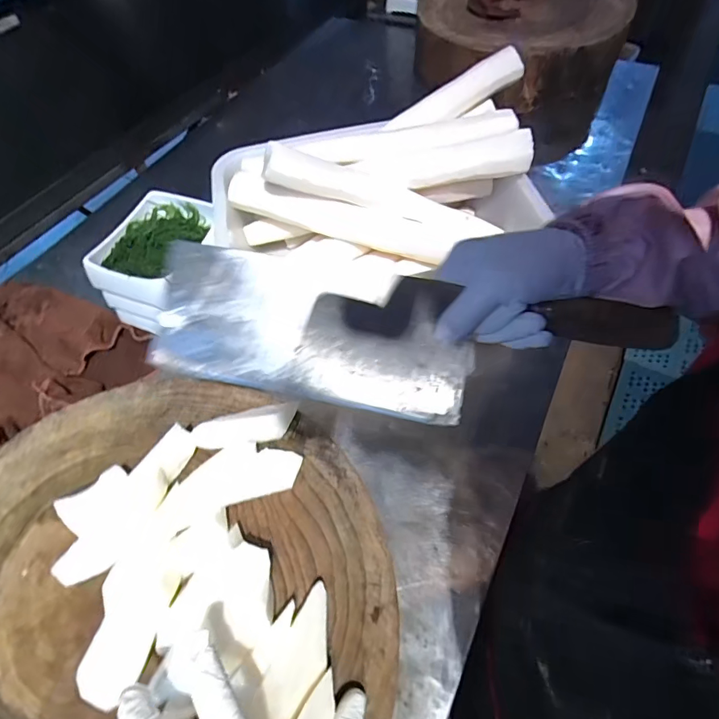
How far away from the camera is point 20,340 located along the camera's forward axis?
58.8 centimetres

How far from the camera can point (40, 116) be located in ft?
3.877

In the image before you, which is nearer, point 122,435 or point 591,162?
point 122,435

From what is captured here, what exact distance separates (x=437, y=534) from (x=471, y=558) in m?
0.039

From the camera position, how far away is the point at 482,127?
53.4cm

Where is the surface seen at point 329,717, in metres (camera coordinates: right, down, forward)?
(-0.019, 0.222, 0.271)

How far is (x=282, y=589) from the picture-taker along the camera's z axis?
1.101ft

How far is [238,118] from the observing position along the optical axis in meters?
1.258

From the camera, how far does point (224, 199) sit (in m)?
0.551

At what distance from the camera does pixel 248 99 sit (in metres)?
1.221

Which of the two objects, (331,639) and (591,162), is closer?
(331,639)

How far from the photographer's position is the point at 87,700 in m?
0.298

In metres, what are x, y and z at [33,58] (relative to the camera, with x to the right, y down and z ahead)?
(-0.784, -0.724, 1.051)

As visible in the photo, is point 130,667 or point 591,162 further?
point 591,162

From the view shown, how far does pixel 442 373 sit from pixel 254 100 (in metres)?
1.194

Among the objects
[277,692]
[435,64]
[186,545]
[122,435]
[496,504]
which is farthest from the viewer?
[435,64]

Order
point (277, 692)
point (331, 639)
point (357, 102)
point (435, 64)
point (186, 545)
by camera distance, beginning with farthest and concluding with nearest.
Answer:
point (357, 102), point (435, 64), point (186, 545), point (331, 639), point (277, 692)

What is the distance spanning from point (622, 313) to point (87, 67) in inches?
50.88

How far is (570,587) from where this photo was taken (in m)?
0.219

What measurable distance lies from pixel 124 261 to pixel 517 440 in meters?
0.522

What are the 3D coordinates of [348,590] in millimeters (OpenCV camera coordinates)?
(-8, 174, 330)

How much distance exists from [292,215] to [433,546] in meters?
0.422

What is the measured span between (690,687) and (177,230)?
0.598m
